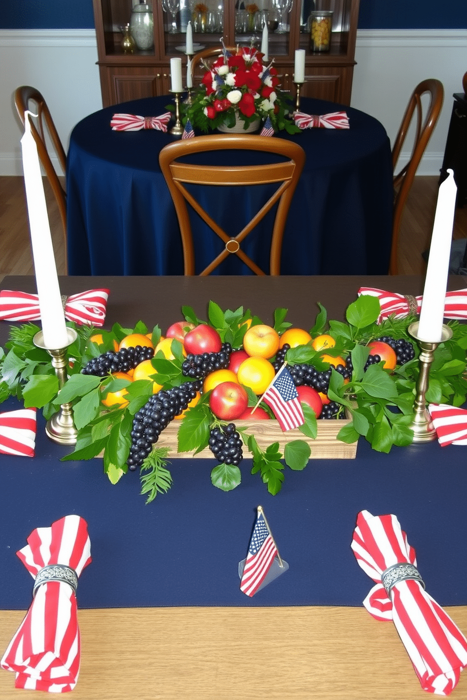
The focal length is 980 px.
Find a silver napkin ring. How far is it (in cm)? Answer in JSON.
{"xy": [56, 576], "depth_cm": 111.9}
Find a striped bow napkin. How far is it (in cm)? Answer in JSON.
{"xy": [139, 122], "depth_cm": 283.7}
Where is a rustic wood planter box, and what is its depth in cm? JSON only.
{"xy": [270, 437], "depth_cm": 129.6}
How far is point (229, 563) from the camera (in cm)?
118.2
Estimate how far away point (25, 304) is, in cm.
158.6
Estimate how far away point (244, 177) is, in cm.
205.4
